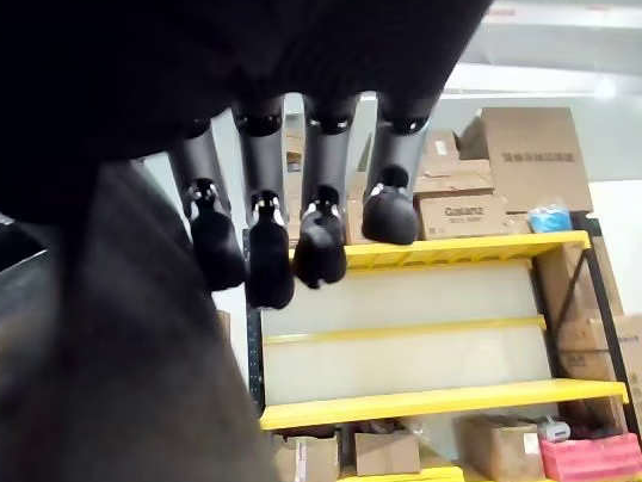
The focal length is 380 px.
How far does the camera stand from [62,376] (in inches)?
2.16

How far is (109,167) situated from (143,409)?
0.168 feet

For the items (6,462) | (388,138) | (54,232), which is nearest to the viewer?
(6,462)

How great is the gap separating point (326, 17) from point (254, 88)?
0.019m

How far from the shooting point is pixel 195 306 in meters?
0.082

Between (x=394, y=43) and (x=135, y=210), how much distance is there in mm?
64

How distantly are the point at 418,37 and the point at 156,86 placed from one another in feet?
0.170

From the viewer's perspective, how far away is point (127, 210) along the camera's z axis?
0.080 meters

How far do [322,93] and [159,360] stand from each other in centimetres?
6.6

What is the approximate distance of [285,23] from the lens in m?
0.069

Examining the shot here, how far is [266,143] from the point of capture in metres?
0.130

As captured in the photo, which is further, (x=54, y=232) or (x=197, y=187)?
(x=197, y=187)

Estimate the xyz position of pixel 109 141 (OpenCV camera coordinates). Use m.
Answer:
(-0.039, -0.018, 0.069)

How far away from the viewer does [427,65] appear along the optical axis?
0.089 m

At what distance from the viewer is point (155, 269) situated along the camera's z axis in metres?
0.079

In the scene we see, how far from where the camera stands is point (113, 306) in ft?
0.219

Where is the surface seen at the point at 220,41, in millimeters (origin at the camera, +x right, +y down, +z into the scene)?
(-17, -33, 65)

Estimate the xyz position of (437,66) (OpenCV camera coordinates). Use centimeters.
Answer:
(2.6, -3.9, 9.1)

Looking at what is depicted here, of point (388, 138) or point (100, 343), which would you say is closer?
point (100, 343)

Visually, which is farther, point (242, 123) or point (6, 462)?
point (242, 123)

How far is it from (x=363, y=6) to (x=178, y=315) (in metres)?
0.068

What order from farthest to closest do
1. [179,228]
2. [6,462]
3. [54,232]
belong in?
1. [179,228]
2. [54,232]
3. [6,462]

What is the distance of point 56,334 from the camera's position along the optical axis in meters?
0.059
